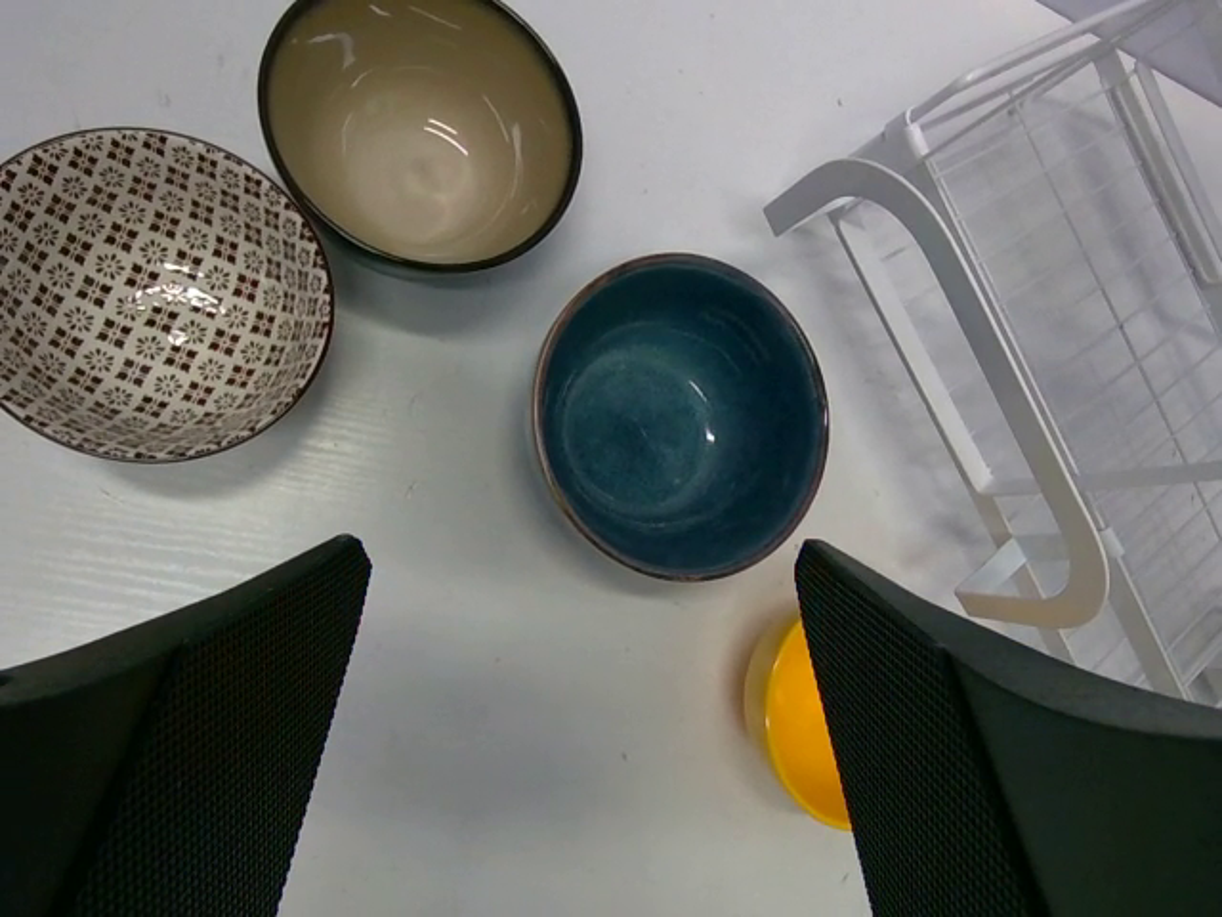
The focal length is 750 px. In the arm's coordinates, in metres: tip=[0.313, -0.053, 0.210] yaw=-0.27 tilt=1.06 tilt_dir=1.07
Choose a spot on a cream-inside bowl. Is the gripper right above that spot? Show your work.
Cream-inside bowl: pixel (422, 125)
Spot straight below the gripper: (426, 557)
Error right in the image ≈ -0.015 m
Error up in the image ≈ 0.193 m
Image right, in the arm's axes = (cos(yaw), sin(yaw)) = (cos(-0.27), sin(-0.27)) = (0.964, -0.267)
Image up, in the arm's axes = (-sin(yaw), cos(yaw)) = (0.267, 0.964)
Move = error right · image right + error up · image up = -0.015 · (0.964, -0.267) + 0.193 · (0.267, 0.964) = (0.037, 0.190) m
Goal = tip + move = (0.313, -0.053) + (0.037, 0.190) = (0.350, 0.137) m
Length of the move = √(0.037² + 0.190²) = 0.194 m
Lined up (within 0.02 m)? 0.194 ≥ 0.02, so no
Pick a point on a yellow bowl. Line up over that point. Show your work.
Yellow bowl: pixel (774, 726)
Spot straight below the gripper: (426, 557)
Error right in the image ≈ 0.166 m
Error up in the image ≈ -0.079 m
Image right, in the arm's axes = (cos(yaw), sin(yaw)) = (cos(-0.27), sin(-0.27)) = (0.964, -0.267)
Image up, in the arm's axes = (-sin(yaw), cos(yaw)) = (0.267, 0.964)
Move = error right · image right + error up · image up = 0.166 · (0.964, -0.267) + (-0.079) · (0.267, 0.964) = (0.139, -0.120) m
Goal = tip + move = (0.313, -0.053) + (0.139, -0.120) = (0.452, -0.173) m
Length of the move = √(0.139² + (-0.120)²) = 0.184 m
Lined up before moving (within 0.02 m)? 0.184 ≥ 0.02, so no
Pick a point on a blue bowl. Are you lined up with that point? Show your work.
Blue bowl: pixel (680, 396)
Spot straight below the gripper: (426, 557)
Error right in the image ≈ 0.121 m
Error up in the image ≈ 0.083 m
Image right, in the arm's axes = (cos(yaw), sin(yaw)) = (cos(-0.27), sin(-0.27)) = (0.964, -0.267)
Image up, in the arm's axes = (-sin(yaw), cos(yaw)) = (0.267, 0.964)
Move = error right · image right + error up · image up = 0.121 · (0.964, -0.267) + 0.083 · (0.267, 0.964) = (0.139, 0.048) m
Goal = tip + move = (0.313, -0.053) + (0.139, 0.048) = (0.452, -0.005) m
Length of the move = √(0.139² + 0.048²) = 0.147 m
Lined up (within 0.02 m)? 0.147 ≥ 0.02, so no
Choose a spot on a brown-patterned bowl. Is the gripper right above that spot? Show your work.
Brown-patterned bowl: pixel (167, 300)
Spot straight below the gripper: (426, 557)
Error right in the image ≈ -0.109 m
Error up in the image ≈ 0.099 m
Image right, in the arm's axes = (cos(yaw), sin(yaw)) = (cos(-0.27), sin(-0.27)) = (0.964, -0.267)
Image up, in the arm's axes = (-sin(yaw), cos(yaw)) = (0.267, 0.964)
Move = error right · image right + error up · image up = -0.109 · (0.964, -0.267) + 0.099 · (0.267, 0.964) = (-0.079, 0.125) m
Goal = tip + move = (0.313, -0.053) + (-0.079, 0.125) = (0.234, 0.072) m
Length of the move = √((-0.079)² + 0.125²) = 0.148 m
Lined up (within 0.02 m)? 0.148 ≥ 0.02, so no
